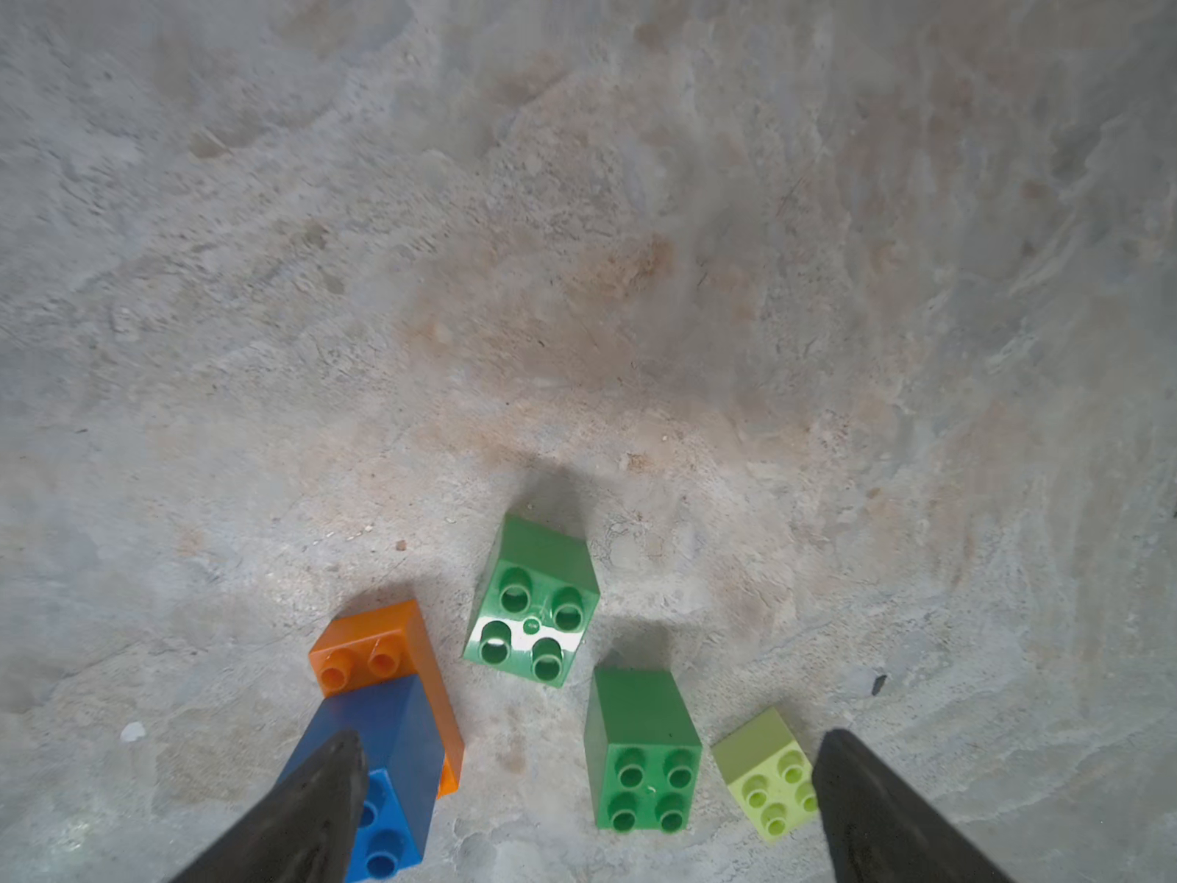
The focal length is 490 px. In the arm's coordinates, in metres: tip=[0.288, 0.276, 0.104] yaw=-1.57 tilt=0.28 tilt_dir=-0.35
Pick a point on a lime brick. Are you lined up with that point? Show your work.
Lime brick: at (761, 759)
Spot straight below the gripper: (578, 613)
Gap right in the image ≈ 0.073 m
Gap up in the image ≈ -0.074 m
Image right, in the arm's axes = (cos(yaw), sin(yaw)) = (cos(-1.57), sin(-1.57)) = (0.001, -1.000)
Image up, in the arm's axes = (-sin(yaw), cos(yaw)) = (1.000, 0.001)
Move = gap right × image right + gap up × image up = 0.073 × (0.001, -1.000) + (-0.074) × (1.000, 0.001) = (-0.074, -0.073) m
Target = tip + move = (0.288, 0.276) + (-0.074, -0.073) = (0.214, 0.203) m
Length of the move = √((-0.074)² + (-0.073)²) = 0.104 m
Lined up (within 0.02 m)? 0.104 ≥ 0.02, so no
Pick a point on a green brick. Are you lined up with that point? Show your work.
Green brick: at (643, 743)
Spot straight below the gripper: (578, 613)
Gap right in the image ≈ 0.022 m
Gap up in the image ≈ -0.046 m
Image right, in the arm's axes = (cos(yaw), sin(yaw)) = (cos(-1.57), sin(-1.57)) = (0.001, -1.000)
Image up, in the arm's axes = (-sin(yaw), cos(yaw)) = (1.000, 0.001)
Move = gap right × image right + gap up × image up = 0.022 × (0.001, -1.000) + (-0.046) × (1.000, 0.001) = (-0.046, -0.022) m
Target = tip + move = (0.288, 0.276) + (-0.046, -0.022) = (0.242, 0.254) m
Length of the move = √((-0.046)² + (-0.022)²) = 0.051 m
Lined up (within 0.02 m)? 0.051 ≥ 0.02, so no
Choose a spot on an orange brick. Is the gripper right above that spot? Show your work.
Orange brick: at (373, 648)
Spot straight below the gripper: (578, 613)
Gap right in the image ≈ -0.065 m
Gap up in the image ≈ -0.018 m
Image right, in the arm's axes = (cos(yaw), sin(yaw)) = (cos(-1.57), sin(-1.57)) = (0.001, -1.000)
Image up, in the arm's axes = (-sin(yaw), cos(yaw)) = (1.000, 0.001)
Move = gap right × image right + gap up × image up = -0.065 × (0.001, -1.000) + (-0.018) × (1.000, 0.001) = (-0.018, 0.065) m
Target = tip + move = (0.288, 0.276) + (-0.018, 0.065) = (0.270, 0.341) m
Length of the move = √((-0.018)² + 0.065²) = 0.067 m
Lined up (within 0.02 m)? 0.067 ≥ 0.02, so no
